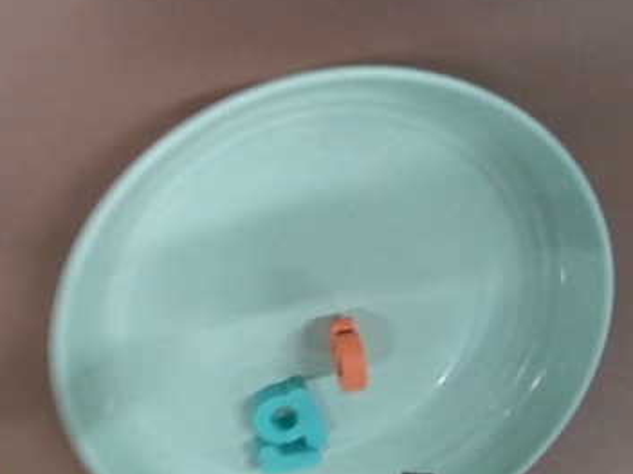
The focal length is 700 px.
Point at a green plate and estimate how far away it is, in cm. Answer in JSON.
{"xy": [208, 197], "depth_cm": 23.4}
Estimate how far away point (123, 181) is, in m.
0.21
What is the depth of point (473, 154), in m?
0.24
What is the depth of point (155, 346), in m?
0.25
